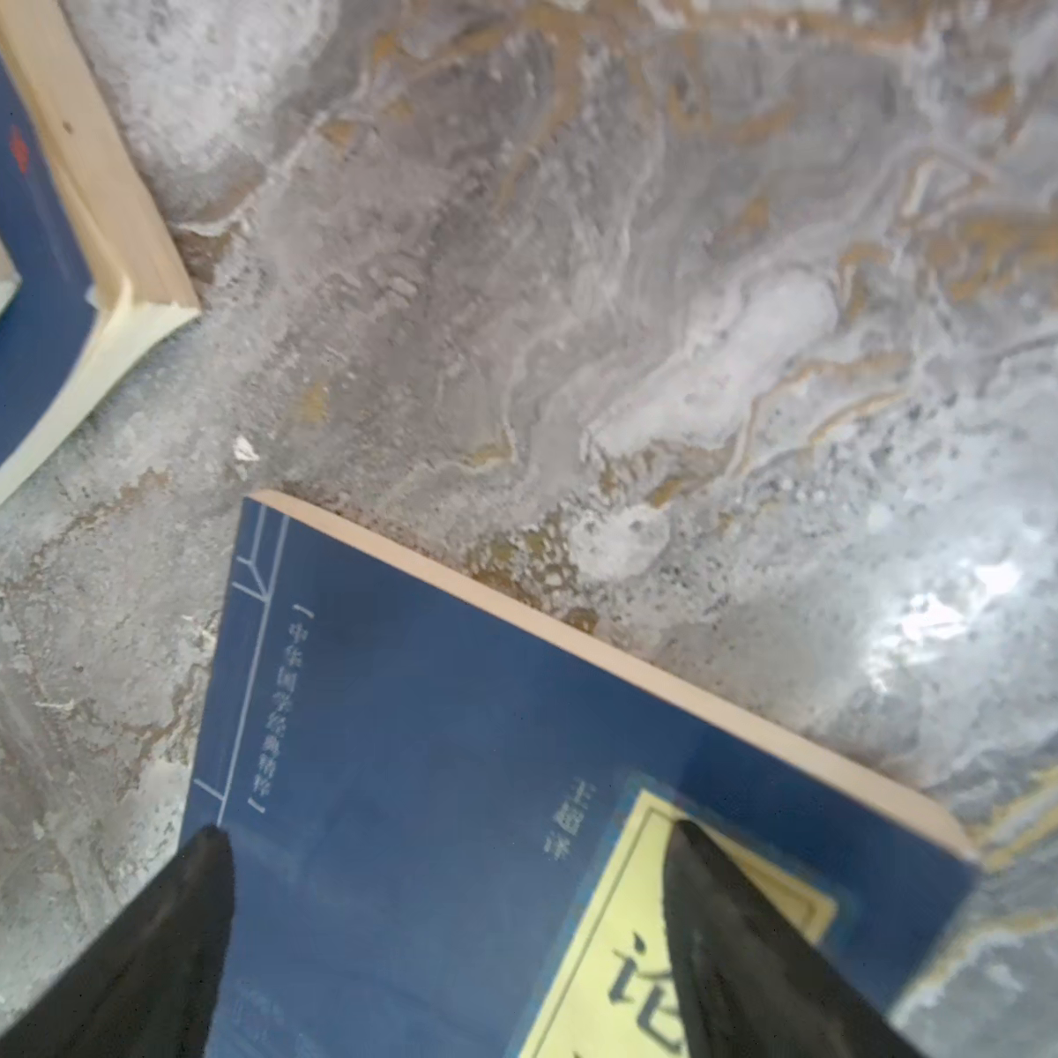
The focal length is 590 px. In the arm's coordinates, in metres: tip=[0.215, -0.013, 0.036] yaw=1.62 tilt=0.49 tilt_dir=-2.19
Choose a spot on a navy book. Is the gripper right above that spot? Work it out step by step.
Navy book: pixel (453, 773)
Spot straight below the gripper: (498, 791)
Gap right in the image ≈ -0.009 m
Gap up in the image ≈ 0.001 m
Image right, in the arm's axes = (cos(yaw), sin(yaw)) = (cos(1.62), sin(1.62)) = (-0.049, 0.999)
Image up, in the arm's axes = (-sin(yaw), cos(yaw)) = (-0.999, -0.049)
Move = gap right × image right + gap up × image up = -0.009 × (-0.049, 0.999) + 0.001 × (-0.999, -0.049) = (-0.001, -0.009) m
New position = tip + move = (0.215, -0.013) + (-0.001, -0.009) = (0.214, -0.022) m
Distance to move = √((-0.001)² + (-0.009)²) = 0.009 m
Lined up (within 0.02 m)? 0.009 < 0.02, so yes
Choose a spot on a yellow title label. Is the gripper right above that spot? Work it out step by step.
Yellow title label: pixel (612, 1004)
Spot straight below the gripper: (498, 791)
Gap right in the image ≈ 0.023 m
Gap up in the image ≈ -0.034 m
Image right, in the arm's axes = (cos(yaw), sin(yaw)) = (cos(1.62), sin(1.62)) = (-0.049, 0.999)
Image up, in the arm's axes = (-sin(yaw), cos(yaw)) = (-0.999, -0.049)
Move = gap right × image right + gap up × image up = 0.023 × (-0.049, 0.999) + (-0.034) × (-0.999, -0.049) = (0.033, 0.025) m
New position = tip + move = (0.215, -0.013) + (0.033, 0.025) = (0.248, 0.012) m
Distance to move = √(0.033² + 0.025²) = 0.041 m
Lined up (within 0.02 m)? 0.041 ≥ 0.02, so no
